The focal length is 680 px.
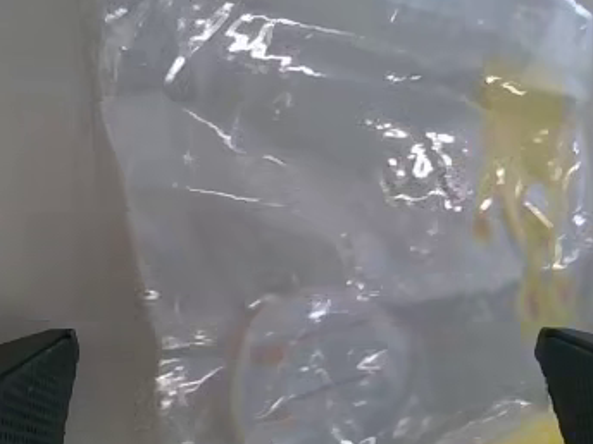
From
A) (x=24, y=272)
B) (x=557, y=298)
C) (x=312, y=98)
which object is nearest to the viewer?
(x=24, y=272)

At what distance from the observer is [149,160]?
0.347 ft

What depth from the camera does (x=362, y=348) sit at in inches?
5.26

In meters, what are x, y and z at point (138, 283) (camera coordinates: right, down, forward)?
(-0.024, 0.009, 0.104)

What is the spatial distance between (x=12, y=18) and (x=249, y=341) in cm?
6.1

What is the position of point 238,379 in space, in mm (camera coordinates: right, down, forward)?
(-10, 26, 111)

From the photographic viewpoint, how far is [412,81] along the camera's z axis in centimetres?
15.5

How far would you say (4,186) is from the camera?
93 mm

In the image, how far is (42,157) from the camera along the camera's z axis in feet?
0.319

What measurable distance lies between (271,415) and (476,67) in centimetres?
10.5

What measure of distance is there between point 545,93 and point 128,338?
14.9cm

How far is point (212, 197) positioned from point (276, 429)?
41mm

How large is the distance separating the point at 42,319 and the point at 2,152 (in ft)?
0.079

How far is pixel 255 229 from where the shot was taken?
0.115 m

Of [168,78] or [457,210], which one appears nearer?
[168,78]

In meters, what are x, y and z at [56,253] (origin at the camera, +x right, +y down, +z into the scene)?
(-0.035, 0.005, 0.097)

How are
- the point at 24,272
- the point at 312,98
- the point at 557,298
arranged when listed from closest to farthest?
the point at 24,272, the point at 312,98, the point at 557,298

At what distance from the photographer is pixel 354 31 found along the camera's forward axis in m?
0.138

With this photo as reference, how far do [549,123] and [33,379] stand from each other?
0.556 feet

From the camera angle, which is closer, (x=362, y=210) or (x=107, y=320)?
(x=107, y=320)

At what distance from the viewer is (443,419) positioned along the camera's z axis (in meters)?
0.150

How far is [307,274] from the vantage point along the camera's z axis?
0.405ft

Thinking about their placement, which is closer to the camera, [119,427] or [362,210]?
[119,427]
